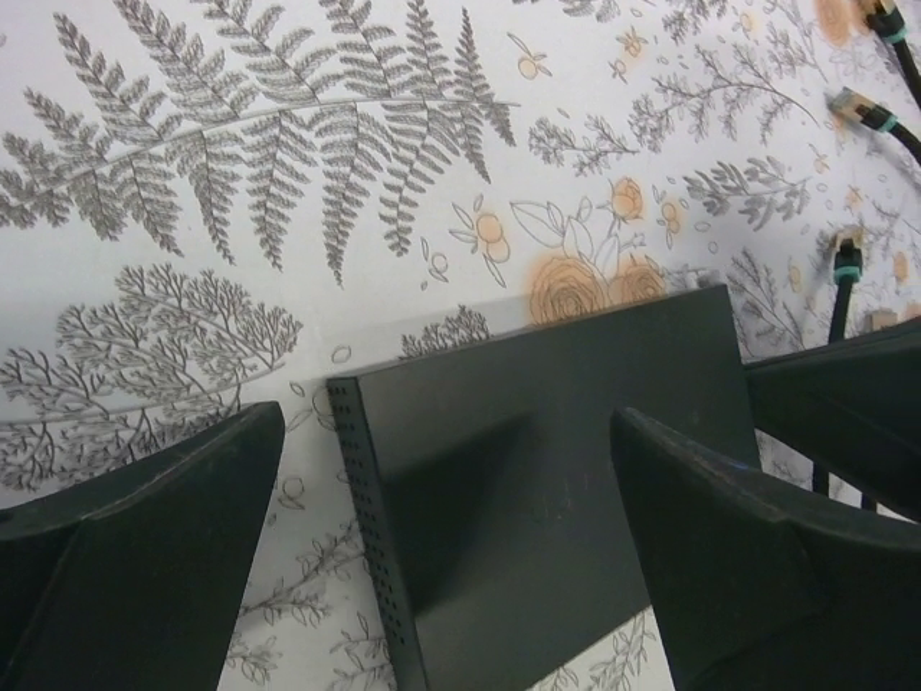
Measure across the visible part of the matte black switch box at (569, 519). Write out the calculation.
True size ≈ 9.9 cm
Edge pixels: (525, 331), (598, 639)
Size in pixels = √((598 − 525)² + (639 − 331)²) = 317 px
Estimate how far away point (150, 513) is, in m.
0.086
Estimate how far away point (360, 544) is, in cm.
16.3
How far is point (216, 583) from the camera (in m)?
0.110
